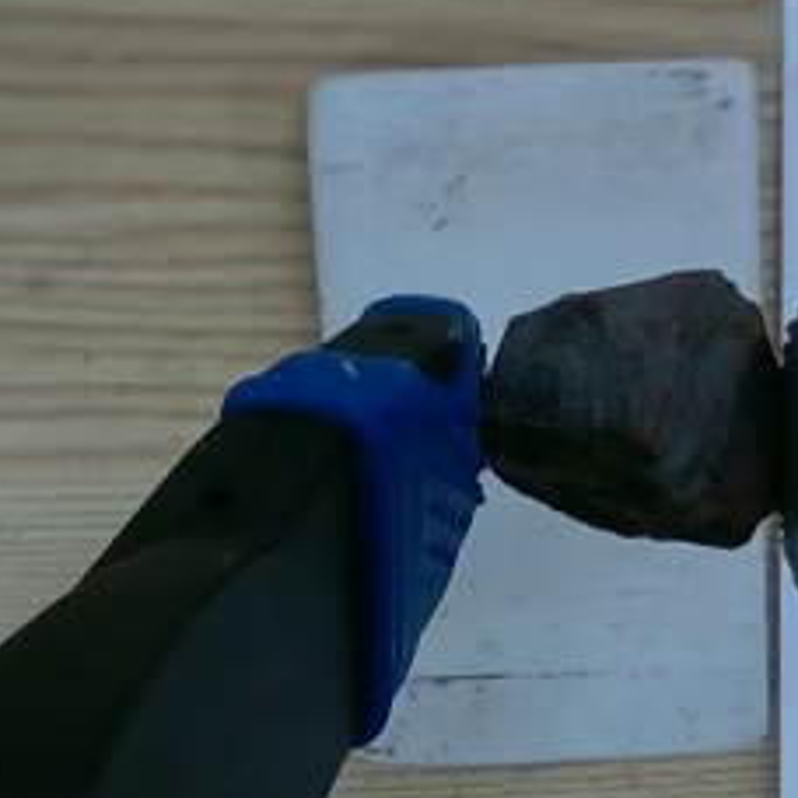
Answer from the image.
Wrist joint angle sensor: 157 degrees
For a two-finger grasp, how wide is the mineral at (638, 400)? Somewhere near 1.2 in.
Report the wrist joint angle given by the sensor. The wrist joint angle is 157 degrees.
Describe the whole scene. A dark, rough, rock-like object sits between the gripper's finger on the left and another dark part at the right edge. Behind it is a pale rectangular board with dark marks and scratches. The board lies on a light brown surface with a wood grain.
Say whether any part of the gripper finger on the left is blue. Yes, the finger has a blue part at its tip.
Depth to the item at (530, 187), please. 7.6 in or so.
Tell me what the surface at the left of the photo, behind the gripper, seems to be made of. It seems to be made of wood, with a visible grain.
